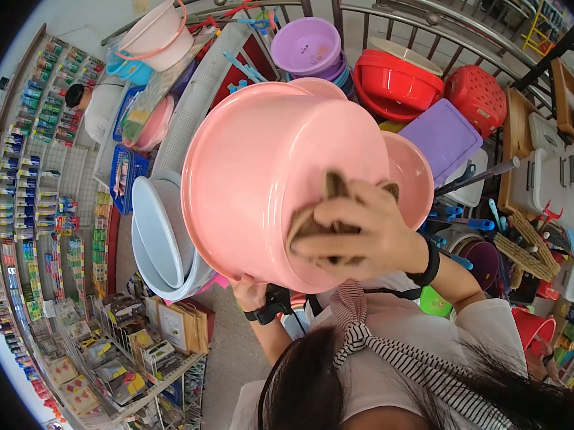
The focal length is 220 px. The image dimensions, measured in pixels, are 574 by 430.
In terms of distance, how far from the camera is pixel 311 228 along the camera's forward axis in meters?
0.208

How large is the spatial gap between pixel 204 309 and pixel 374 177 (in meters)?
1.588

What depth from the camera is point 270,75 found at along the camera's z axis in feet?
4.248

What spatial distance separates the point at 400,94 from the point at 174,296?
1.066 metres

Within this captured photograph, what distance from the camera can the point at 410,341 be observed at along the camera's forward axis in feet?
0.664

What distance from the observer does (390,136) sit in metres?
0.591

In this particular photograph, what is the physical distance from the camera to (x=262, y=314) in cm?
36.9

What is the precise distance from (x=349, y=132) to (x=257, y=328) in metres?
0.373

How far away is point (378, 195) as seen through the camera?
0.199m

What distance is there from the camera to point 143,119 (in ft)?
2.515

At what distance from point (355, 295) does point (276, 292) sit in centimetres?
14.6

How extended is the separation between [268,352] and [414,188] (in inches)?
22.96

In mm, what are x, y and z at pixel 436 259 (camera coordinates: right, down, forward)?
(187, 57, 226)

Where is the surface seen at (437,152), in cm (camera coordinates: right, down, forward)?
(59.0, -24.7, 69.1)

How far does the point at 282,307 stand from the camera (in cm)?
36.9

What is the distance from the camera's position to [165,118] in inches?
30.27

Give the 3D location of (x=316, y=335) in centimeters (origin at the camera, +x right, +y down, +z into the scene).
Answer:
(3.8, 16.3, 26.2)
